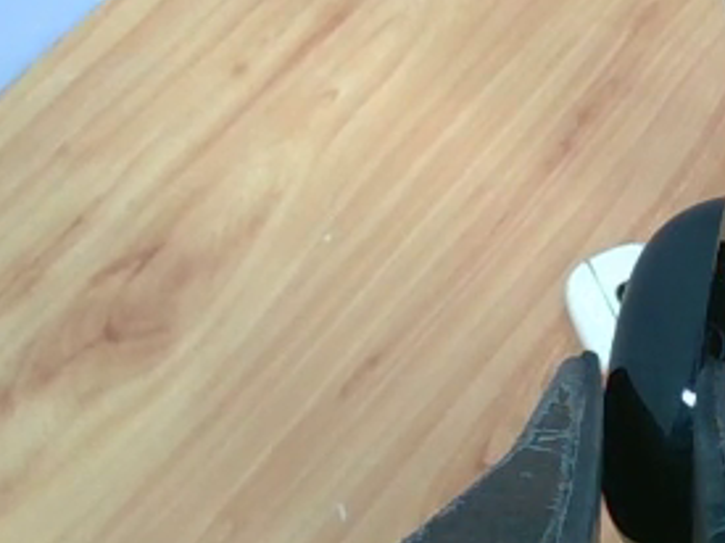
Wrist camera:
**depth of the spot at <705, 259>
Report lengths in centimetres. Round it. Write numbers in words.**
fourteen centimetres

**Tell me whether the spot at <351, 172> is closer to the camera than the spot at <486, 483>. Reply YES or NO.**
NO

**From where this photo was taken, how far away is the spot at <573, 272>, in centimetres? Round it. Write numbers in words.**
forty-six centimetres

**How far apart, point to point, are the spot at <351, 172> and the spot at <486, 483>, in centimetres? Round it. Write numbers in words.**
forty-four centimetres

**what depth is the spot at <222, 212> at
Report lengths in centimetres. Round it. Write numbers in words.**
fifty-five centimetres

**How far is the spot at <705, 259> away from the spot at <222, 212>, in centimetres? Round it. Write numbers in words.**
forty-two centimetres

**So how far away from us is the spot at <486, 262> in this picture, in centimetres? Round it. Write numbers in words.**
fifty centimetres

